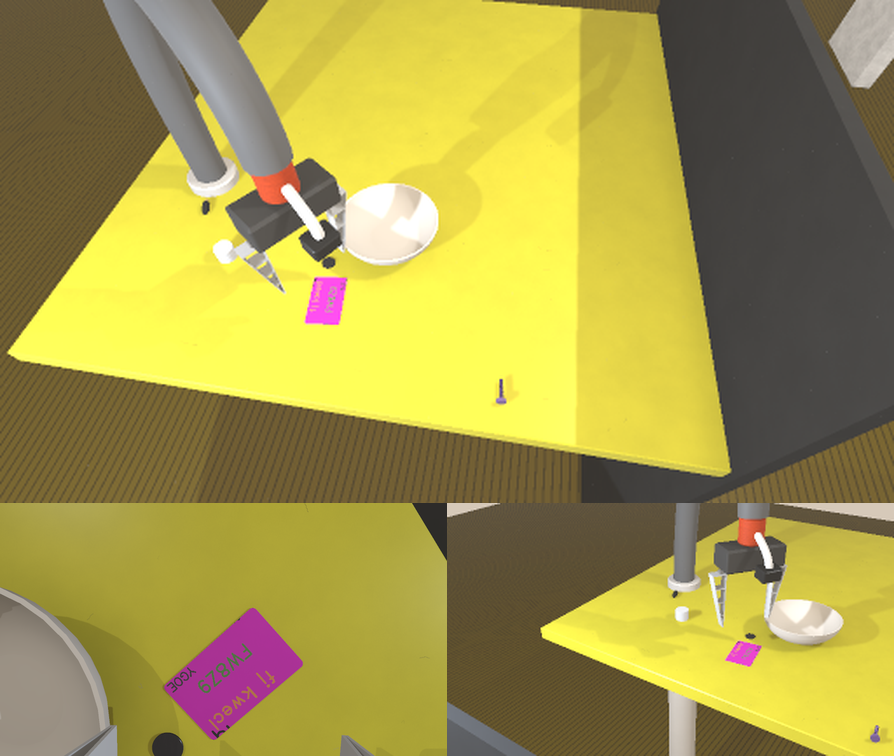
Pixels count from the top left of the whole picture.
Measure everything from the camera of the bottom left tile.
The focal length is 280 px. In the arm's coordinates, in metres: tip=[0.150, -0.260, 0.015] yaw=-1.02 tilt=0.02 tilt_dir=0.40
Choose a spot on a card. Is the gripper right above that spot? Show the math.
Card: pixel (233, 674)
Going straight down, the gripper lands at: (228, 695)
Gap right in the image ≈ 0.003 m
Gap up in the image ≈ 0.016 m
Image right, in the arm's axes = (cos(yaw), sin(yaw)) = (cos(-1.02), sin(-1.02)) = (0.523, -0.852)
Image up, in the arm's axes = (-sin(yaw), cos(yaw)) = (0.852, 0.523)
Move = gap right · image right + gap up · image up = 0.003 · (0.523, -0.852) + 0.016 · (0.852, 0.523) = (0.015, 0.006) m
Goal = tip + move = (0.150, -0.260) + (0.015, 0.006) = (0.165, -0.254) m
Length of the move = √(0.015² + 0.006²) = 0.016 m
Lined up (within 0.02 m)? 0.016 < 0.02, so yes
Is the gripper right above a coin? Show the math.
Coin: pixel (167, 745)
Going straight down, the gripper lands at: (228, 695)
Gap right in the image ≈ -0.042 m
Gap up in the image ≈ -0.038 m
Image right, in the arm's axes = (cos(yaw), sin(yaw)) = (cos(-1.02), sin(-1.02)) = (0.523, -0.852)
Image up, in the arm's axes = (-sin(yaw), cos(yaw)) = (0.852, 0.523)
Move = gap right · image right + gap up · image up = -0.042 · (0.523, -0.852) + (-0.038) · (0.852, 0.523) = (-0.054, 0.016) m
Goal = tip + move = (0.150, -0.260) + (-0.054, 0.016) = (0.096, -0.244) m
Length of the move = √((-0.054)² + 0.016²) = 0.056 m
Lined up (within 0.02 m)? 0.056 ≥ 0.02, so no
